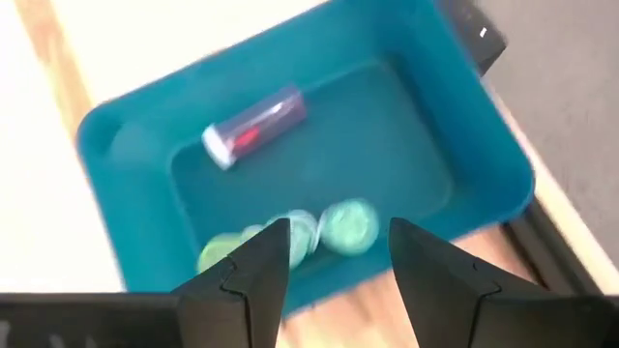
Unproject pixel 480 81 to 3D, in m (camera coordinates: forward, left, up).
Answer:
(0.139, -0.076, 0.042)

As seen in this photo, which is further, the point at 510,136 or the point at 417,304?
the point at 510,136

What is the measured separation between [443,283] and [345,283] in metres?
0.07

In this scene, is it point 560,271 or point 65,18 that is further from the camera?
point 65,18

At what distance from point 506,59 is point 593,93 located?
0.965 feet

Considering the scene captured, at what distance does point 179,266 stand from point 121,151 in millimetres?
72

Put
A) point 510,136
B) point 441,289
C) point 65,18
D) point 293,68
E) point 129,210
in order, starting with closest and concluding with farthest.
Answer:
point 441,289 → point 510,136 → point 129,210 → point 293,68 → point 65,18

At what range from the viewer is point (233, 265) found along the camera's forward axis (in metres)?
0.07

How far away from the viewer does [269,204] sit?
0.20 meters

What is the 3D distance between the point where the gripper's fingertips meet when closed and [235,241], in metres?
0.06

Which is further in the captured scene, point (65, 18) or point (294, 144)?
point (65, 18)

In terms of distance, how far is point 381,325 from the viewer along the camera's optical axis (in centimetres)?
19.0

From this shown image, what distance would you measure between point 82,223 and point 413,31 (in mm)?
243

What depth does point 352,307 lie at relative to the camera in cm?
19.2

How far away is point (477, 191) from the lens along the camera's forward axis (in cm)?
17.5

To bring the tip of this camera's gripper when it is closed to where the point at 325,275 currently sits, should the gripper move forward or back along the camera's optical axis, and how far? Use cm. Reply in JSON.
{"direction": "forward", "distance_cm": 6.1}

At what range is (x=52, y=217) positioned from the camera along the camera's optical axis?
21.4 centimetres

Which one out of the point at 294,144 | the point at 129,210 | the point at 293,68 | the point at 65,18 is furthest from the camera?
the point at 65,18

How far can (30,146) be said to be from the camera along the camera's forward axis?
0.731 feet

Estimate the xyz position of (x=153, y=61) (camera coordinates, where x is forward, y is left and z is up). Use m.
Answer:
(0.226, 0.114, 0.083)

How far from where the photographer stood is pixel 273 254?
77mm

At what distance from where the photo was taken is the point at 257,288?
65 millimetres

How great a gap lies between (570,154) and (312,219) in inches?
45.38

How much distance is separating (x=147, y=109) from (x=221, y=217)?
0.08 m

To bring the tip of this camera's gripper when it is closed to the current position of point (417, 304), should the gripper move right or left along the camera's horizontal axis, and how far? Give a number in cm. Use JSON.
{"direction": "right", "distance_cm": 1.8}

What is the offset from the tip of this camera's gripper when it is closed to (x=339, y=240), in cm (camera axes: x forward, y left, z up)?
(7.2, -0.7, -1.9)

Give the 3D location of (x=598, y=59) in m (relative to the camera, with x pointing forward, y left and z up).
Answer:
(1.036, -0.957, 0.386)
